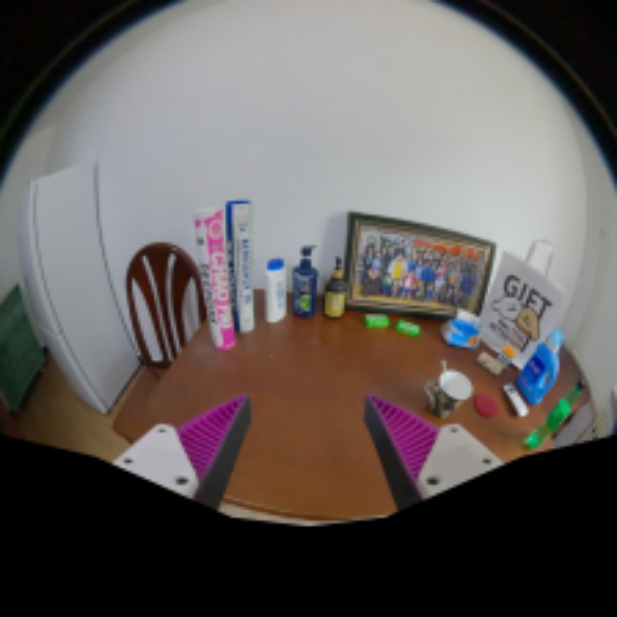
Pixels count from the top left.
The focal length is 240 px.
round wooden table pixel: x=304, y=387
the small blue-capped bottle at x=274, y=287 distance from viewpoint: 743 millimeters
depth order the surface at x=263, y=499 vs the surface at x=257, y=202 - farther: the surface at x=257, y=202
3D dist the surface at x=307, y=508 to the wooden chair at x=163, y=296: 926 millimeters
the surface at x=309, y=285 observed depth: 767 millimeters
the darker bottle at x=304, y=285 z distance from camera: 767 millimeters
